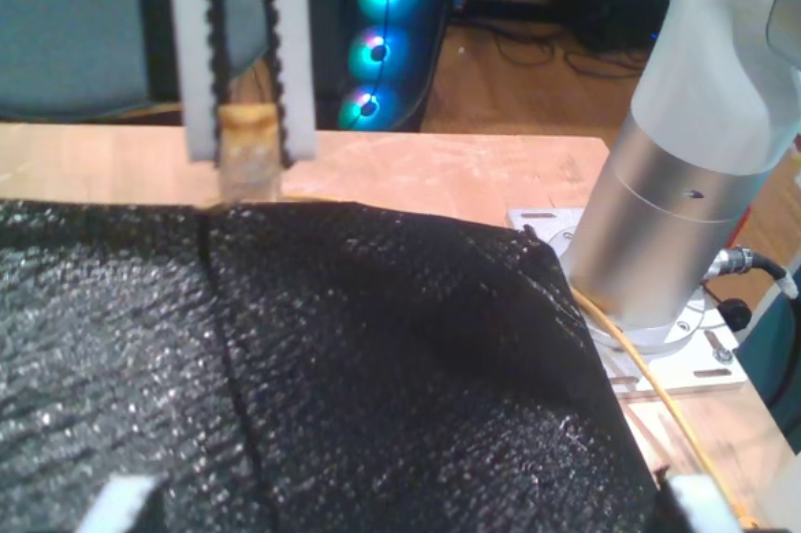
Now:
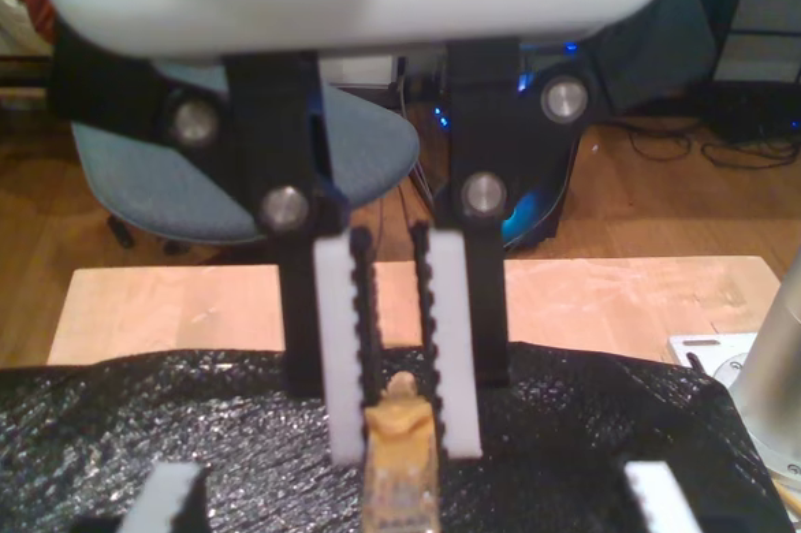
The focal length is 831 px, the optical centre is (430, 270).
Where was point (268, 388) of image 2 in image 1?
[71, 237]
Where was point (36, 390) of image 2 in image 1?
out of view
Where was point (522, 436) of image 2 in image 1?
[349, 290]
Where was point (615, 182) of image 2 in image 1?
[480, 85]
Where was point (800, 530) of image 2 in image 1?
[616, 387]
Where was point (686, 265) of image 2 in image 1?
[530, 144]
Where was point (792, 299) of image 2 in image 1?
[619, 164]
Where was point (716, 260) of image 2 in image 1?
[560, 140]
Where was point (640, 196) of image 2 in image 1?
[503, 99]
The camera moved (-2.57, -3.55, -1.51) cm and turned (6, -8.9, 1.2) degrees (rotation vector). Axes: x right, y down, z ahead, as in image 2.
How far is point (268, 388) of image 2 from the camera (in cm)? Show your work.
Match in image 1: (71, 237)
Lens distortion: small
Without the rotation = (71, 237) rotated by (-6, 8.9, -1.2) degrees = (216, 330)
Disparity in y = 330 − 388 = -58 px
Pixels from centre = 330 − 270 = 60 px
Depth = (focal length × move down − pixels from centre × move ahead) / disparity = (831 × (-3.55) − 60 × (-1.51)) / (-58) = (-2950.05 − (-90.6)) / (-58) = -2859.45 / (-58) = 49.3 cm
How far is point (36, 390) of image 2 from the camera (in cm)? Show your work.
Match in image 1: out of view, so can't triangulate
Depth by eye ≈ 47.8 cm
